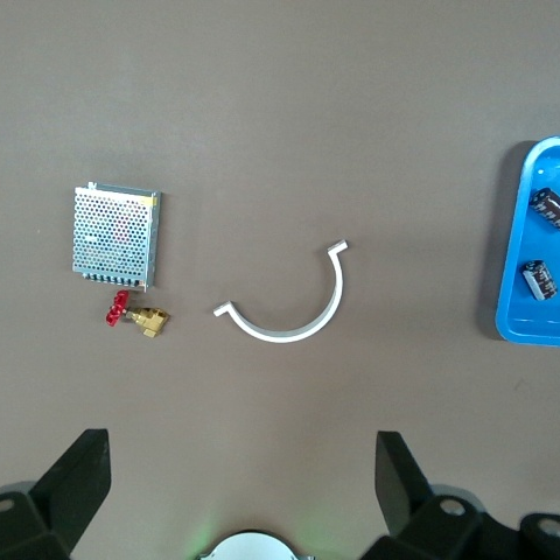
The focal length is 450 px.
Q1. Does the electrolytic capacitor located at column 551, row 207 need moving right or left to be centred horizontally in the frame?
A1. left

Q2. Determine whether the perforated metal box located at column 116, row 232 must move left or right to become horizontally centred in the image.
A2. right

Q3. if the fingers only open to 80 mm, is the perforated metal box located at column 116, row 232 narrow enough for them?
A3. No.

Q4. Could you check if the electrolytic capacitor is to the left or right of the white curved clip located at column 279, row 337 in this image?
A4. right

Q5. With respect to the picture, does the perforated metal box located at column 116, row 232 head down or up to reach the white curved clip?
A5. down

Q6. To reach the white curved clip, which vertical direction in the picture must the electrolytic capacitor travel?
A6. down

